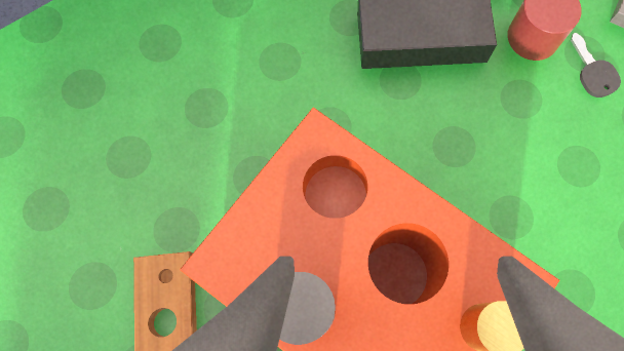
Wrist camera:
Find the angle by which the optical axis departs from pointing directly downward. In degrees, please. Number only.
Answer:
17
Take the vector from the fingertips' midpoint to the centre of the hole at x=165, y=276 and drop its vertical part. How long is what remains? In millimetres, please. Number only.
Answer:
122
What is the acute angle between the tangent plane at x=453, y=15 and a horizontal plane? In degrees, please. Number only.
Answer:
0
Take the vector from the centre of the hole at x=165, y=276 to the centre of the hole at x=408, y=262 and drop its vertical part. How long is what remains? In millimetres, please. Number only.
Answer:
133
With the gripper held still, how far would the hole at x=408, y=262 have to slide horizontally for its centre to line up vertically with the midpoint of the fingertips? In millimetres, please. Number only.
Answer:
14
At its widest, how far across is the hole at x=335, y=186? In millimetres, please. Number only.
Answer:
31
